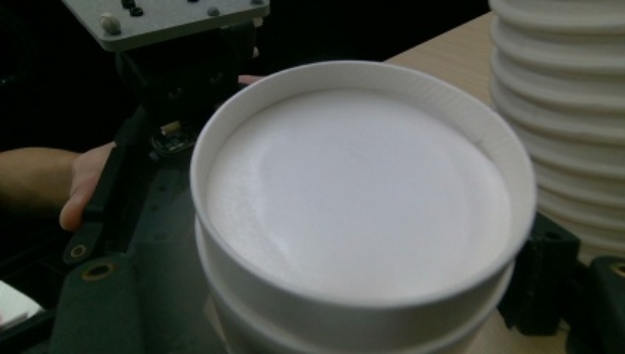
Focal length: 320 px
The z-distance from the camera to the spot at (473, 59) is 411 millimeters.
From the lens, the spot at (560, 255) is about 73 millimeters away.
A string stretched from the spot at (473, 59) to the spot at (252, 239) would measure 439 millimeters.
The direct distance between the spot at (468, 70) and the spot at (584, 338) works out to 391 millimeters.
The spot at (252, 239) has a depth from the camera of 71 millimeters.
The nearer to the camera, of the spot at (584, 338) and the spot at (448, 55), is the spot at (584, 338).
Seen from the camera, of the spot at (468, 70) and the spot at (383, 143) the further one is the spot at (468, 70).
